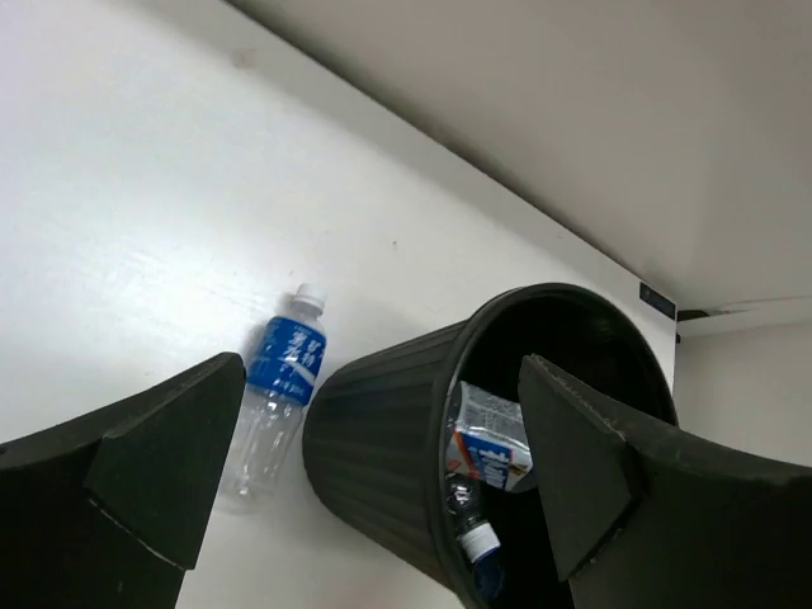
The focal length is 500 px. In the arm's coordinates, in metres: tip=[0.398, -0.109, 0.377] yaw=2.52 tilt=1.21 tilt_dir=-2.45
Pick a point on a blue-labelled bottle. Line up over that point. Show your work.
Blue-labelled bottle: pixel (283, 368)
Going straight down, the gripper lands at: (169, 409)
Error right in the image ≈ 0.081 m
Error up in the image ≈ 0.036 m
Image right, in the arm's axes = (cos(yaw), sin(yaw)) = (cos(2.52), sin(2.52)) = (-0.813, 0.582)
Image up, in the arm's axes = (-sin(yaw), cos(yaw)) = (-0.582, -0.813)
Move = error right · image right + error up · image up = 0.081 · (-0.813, 0.582) + 0.036 · (-0.582, -0.813) = (-0.087, 0.018) m
Goal = tip + move = (0.398, -0.109) + (-0.087, 0.018) = (0.311, -0.091) m
Distance to move = √((-0.087)² + 0.018²) = 0.089 m
Lined up before moving (within 0.02 m)? 0.089 ≥ 0.02, so no
